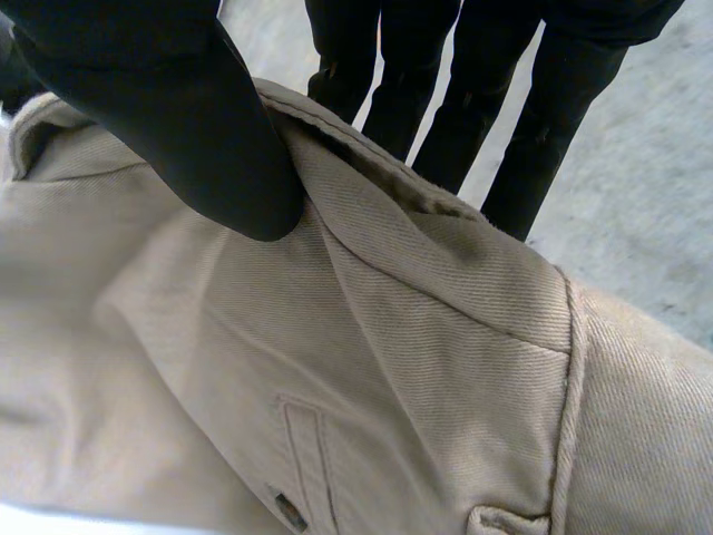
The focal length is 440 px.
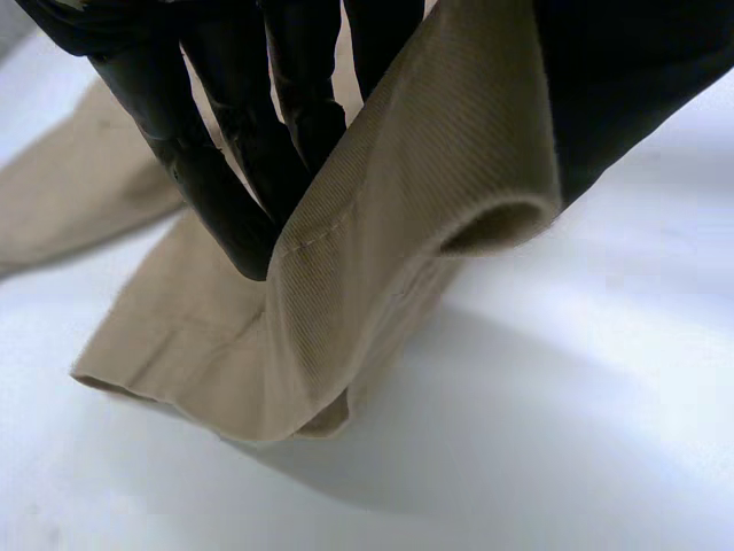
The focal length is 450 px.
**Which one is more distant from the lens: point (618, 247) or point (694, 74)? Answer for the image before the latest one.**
The more distant is point (618, 247).

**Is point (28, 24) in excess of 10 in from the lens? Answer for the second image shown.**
yes

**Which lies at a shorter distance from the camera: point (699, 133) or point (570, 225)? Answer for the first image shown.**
The nearer one is point (699, 133).

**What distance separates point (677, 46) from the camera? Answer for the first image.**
The depth is 21.3 in.

